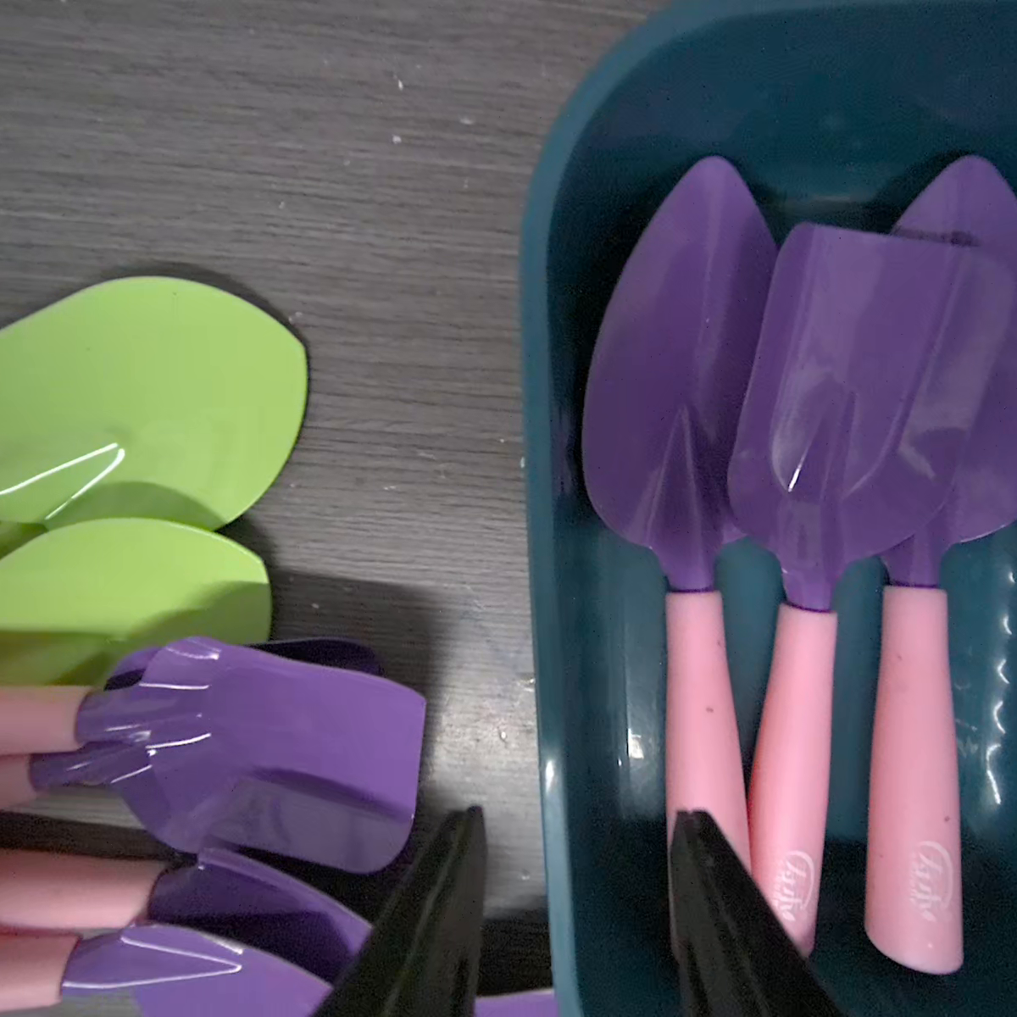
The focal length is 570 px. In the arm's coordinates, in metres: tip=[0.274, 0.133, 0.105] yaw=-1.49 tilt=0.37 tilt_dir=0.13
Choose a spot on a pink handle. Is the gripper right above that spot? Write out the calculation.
Pink handle: at (915, 884)
Going straight down, the gripper lands at: (597, 660)
Gap right in the image ≈ 0.086 m
Gap up in the image ≈ -0.047 m
Image right, in the arm's axes = (cos(yaw), sin(yaw)) = (cos(-1.49), sin(-1.49)) = (0.081, -0.997)
Image up, in the arm's axes = (-sin(yaw), cos(yaw)) = (0.997, 0.081)
Move = gap right × image right + gap up × image up = 0.086 × (0.081, -0.997) + (-0.047) × (0.997, 0.081) = (-0.040, -0.090) m
New position = tip + move = (0.274, 0.133) + (-0.040, -0.090) = (0.234, 0.043) m
Distance to move = √((-0.040)² + (-0.090)²) = 0.098 m
Lined up (within 0.02 m)? 0.098 ≥ 0.02, so no
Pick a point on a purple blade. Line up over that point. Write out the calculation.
Purple blade: at (678, 336)
Going straight down, the gripper lands at: (597, 660)
Gap right in the image ≈ 0.020 m
Gap up in the image ≈ 0.088 m
Image right, in the arm's axes = (cos(yaw), sin(yaw)) = (cos(-1.49), sin(-1.49)) = (0.081, -0.997)
Image up, in the arm's axes = (-sin(yaw), cos(yaw)) = (0.997, 0.081)
Move = gap right × image right + gap up × image up = 0.020 × (0.081, -0.997) + 0.088 × (0.997, 0.081) = (0.089, -0.013) m
New position = tip + move = (0.274, 0.133) + (0.089, -0.013) = (0.363, 0.120) m
Distance to move = √(0.089² + (-0.013)²) = 0.090 m
Lined up before moving (within 0.02 m)? 0.090 ≥ 0.02, so no
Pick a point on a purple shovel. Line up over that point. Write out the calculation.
Purple shovel: at (966, 209)
Going straight down, the gripper lands at: (597, 660)
Gap right in the image ≈ 0.094 m
Gap up in the image ≈ 0.119 m
Image right, in the arm's axes = (cos(yaw), sin(yaw)) = (cos(-1.49), sin(-1.49)) = (0.081, -0.997)
Image up, in the arm's axes = (-sin(yaw), cos(yaw)) = (0.997, 0.081)
Move = gap right × image right + gap up × image up = 0.094 × (0.081, -0.997) + 0.119 × (0.997, 0.081) = (0.126, -0.084) m
New position = tip + move = (0.274, 0.133) + (0.126, -0.084) = (0.400, 0.049) m
Distance to move = √(0.126² + (-0.084)²) = 0.151 m
Lined up before moving (within 0.02 m)? 0.151 ≥ 0.02, so no
